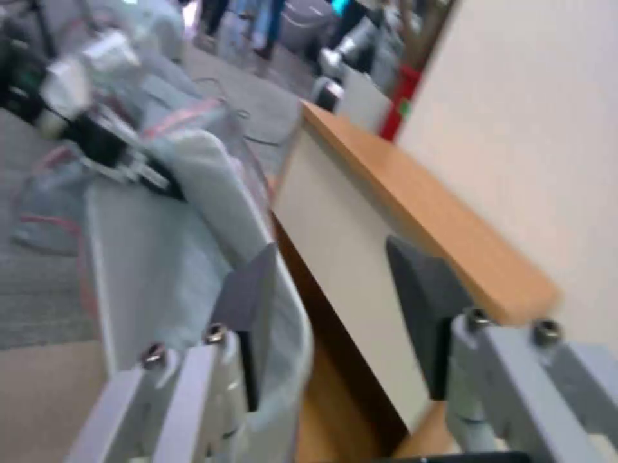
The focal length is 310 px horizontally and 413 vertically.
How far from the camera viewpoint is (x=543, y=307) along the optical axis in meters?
0.411

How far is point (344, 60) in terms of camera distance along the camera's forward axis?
1995 millimetres

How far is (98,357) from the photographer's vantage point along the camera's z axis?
0.552 meters

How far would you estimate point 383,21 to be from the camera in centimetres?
192.2

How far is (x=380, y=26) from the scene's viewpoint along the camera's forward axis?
1.954m
